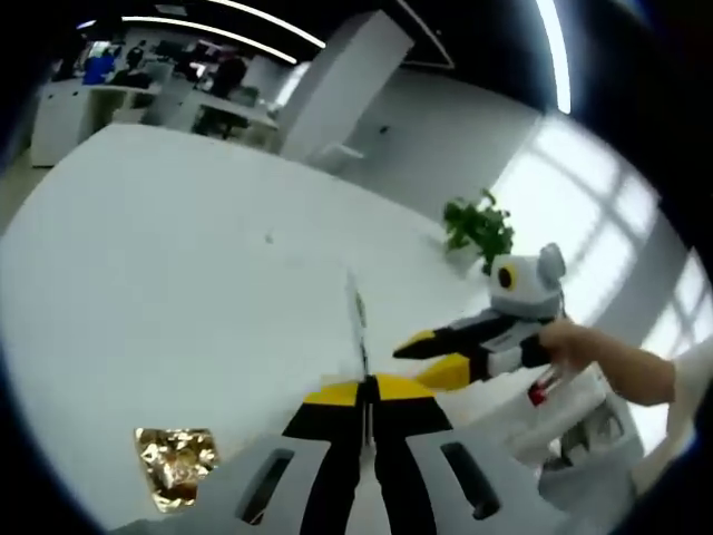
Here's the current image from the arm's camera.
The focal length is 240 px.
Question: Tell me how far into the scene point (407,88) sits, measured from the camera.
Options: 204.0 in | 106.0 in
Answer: 106.0 in

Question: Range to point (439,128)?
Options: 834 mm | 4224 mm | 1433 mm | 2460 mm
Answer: 2460 mm

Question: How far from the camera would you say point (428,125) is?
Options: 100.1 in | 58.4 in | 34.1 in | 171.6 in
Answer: 100.1 in

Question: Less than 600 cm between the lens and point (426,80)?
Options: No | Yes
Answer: Yes

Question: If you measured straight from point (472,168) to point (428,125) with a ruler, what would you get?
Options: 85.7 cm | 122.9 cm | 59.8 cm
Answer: 85.7 cm

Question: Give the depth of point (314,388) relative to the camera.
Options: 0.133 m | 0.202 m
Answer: 0.202 m

